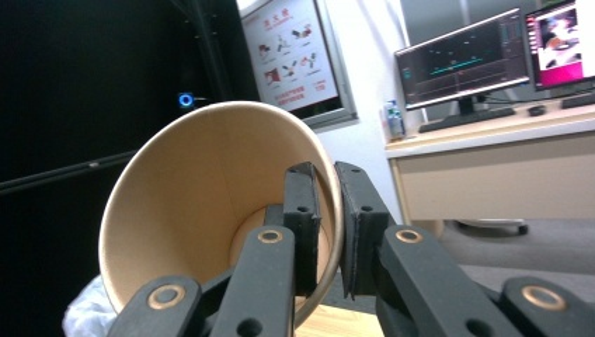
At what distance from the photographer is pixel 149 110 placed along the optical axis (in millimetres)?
1427

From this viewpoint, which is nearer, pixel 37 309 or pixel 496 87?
pixel 37 309

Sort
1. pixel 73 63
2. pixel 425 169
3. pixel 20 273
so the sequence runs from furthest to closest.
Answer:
pixel 425 169, pixel 73 63, pixel 20 273

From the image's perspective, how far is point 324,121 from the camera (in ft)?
5.520

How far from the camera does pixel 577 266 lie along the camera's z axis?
137.2 centimetres

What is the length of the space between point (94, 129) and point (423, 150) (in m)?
1.439

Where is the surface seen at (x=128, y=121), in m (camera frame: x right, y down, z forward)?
(-0.746, -0.213, 1.348)

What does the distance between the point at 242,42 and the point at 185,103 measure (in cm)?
43.6

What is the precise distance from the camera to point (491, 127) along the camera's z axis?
4.272 feet

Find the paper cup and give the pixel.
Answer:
[195,211]

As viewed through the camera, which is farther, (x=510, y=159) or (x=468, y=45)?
(x=468, y=45)

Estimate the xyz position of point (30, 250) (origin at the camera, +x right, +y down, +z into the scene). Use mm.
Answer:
(-926, 283, 1052)

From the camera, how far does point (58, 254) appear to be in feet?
3.643

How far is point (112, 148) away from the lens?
128.5cm

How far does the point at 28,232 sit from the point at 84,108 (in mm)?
501

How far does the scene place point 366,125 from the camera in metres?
1.557

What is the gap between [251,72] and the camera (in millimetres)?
1621

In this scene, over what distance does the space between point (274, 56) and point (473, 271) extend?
5.100 feet
